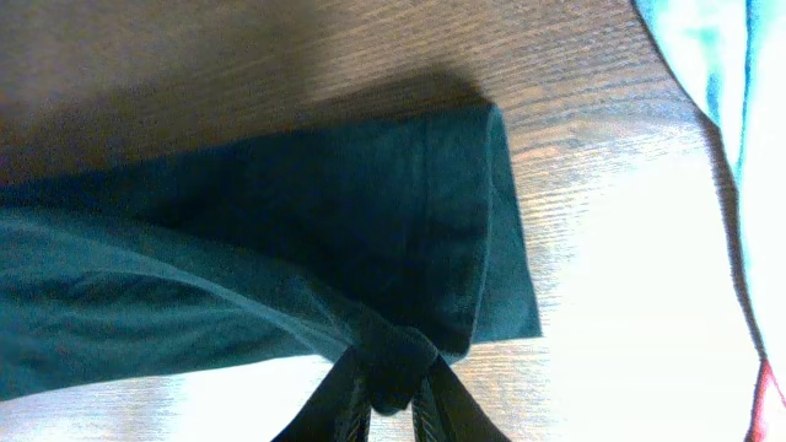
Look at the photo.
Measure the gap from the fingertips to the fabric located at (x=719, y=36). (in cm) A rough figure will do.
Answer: 15
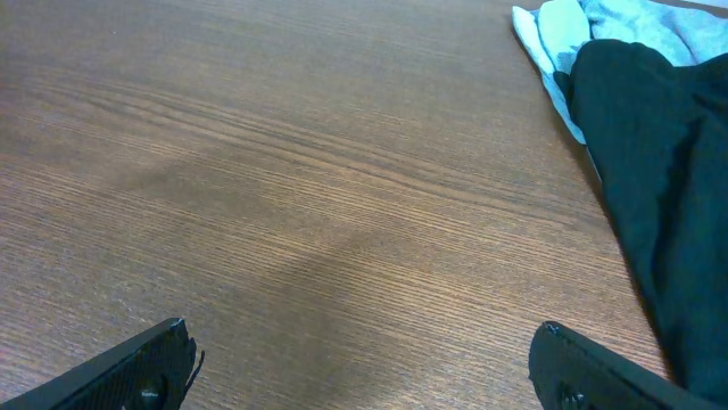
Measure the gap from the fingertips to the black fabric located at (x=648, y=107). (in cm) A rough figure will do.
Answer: 31
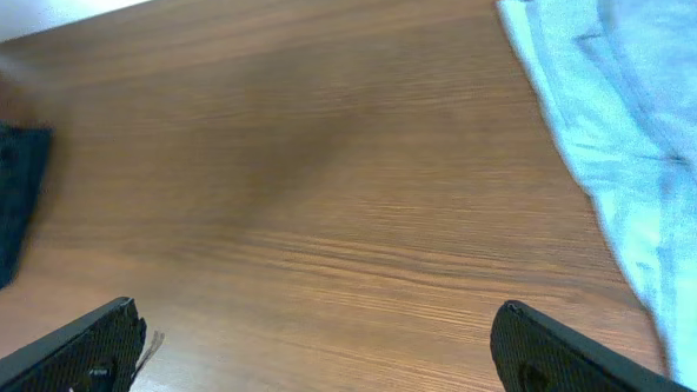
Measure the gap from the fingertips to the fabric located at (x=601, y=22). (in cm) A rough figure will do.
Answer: 38
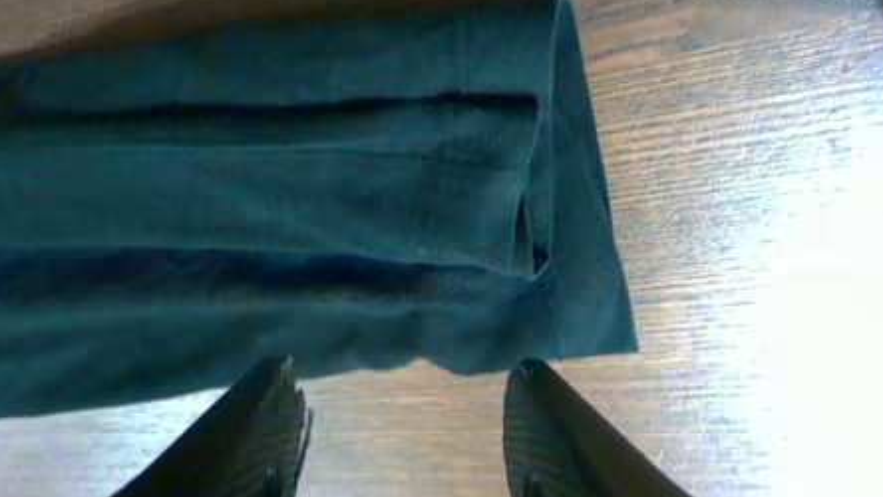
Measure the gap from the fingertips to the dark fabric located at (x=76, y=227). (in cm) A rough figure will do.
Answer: 16
